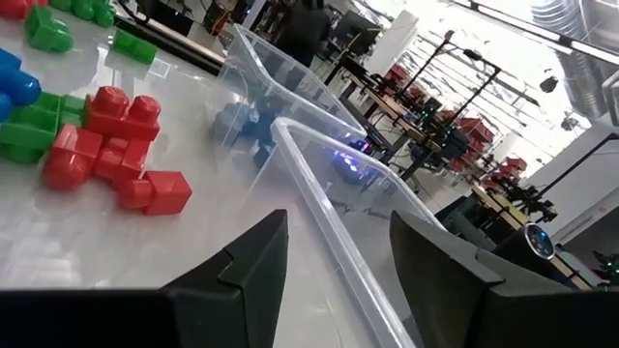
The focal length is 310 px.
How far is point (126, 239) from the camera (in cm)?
26.6
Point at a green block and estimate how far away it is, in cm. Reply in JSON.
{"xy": [132, 46], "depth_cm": 53.0}
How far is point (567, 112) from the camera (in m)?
3.90
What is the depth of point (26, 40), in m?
0.39
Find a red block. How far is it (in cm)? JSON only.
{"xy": [70, 162], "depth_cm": 25.7}
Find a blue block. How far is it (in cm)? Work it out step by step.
Position in the image: (20, 86)
Edges: (20, 71), (20, 105)
Span in the image = 105 - 71 = 34 px
Actual span ~ 2.7 cm
Distance from the camera = focal length * actual span / span in the image = 310 * 2.7 / 34 = 24.6 cm
